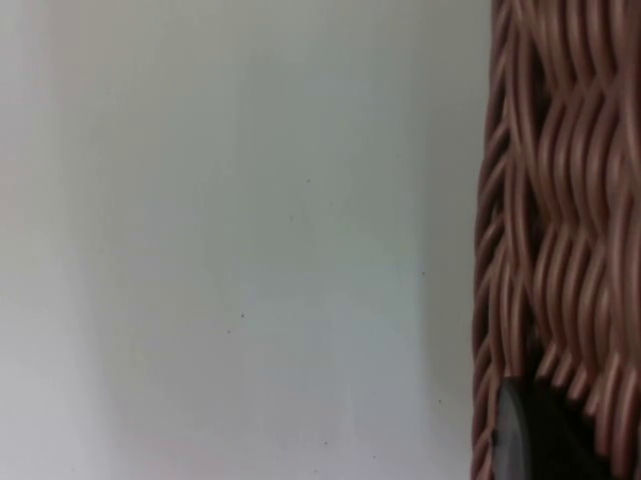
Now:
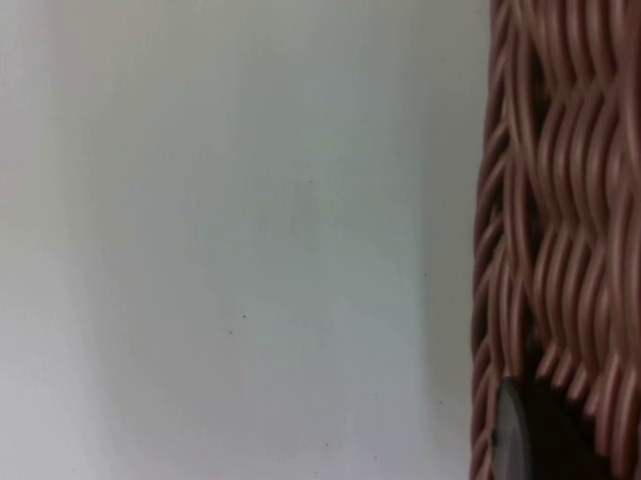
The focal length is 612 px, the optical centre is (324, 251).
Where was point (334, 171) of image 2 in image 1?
[333, 171]
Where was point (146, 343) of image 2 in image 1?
[147, 342]
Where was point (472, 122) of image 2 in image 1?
[471, 122]
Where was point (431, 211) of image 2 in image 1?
[430, 211]
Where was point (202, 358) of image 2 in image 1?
[203, 357]
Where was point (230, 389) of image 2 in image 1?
[230, 387]
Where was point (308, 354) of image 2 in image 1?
[308, 353]
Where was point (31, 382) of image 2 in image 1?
[33, 381]
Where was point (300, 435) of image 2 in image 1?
[300, 433]
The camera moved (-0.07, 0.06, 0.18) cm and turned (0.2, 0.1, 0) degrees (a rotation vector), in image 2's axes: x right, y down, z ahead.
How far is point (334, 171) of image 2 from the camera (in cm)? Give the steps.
Match in image 1: (333, 171)
Lens distortion: small
Corrected for the turn = (333, 171) rotated by (-0.2, -0.1, 0) degrees = (332, 173)
Shift in x = 332 - 334 = -2 px, too small to triangulate
Depth by eye ≈ 25.5 cm
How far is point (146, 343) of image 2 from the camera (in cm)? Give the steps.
Match in image 1: (147, 342)
Lens distortion: small
Corrected for the turn = (147, 342) rotated by (-0.2, -0.1, 0) degrees = (146, 344)
Shift in y = 344 - 343 = 1 px, too small to triangulate
Depth by eye ≈ 23.0 cm
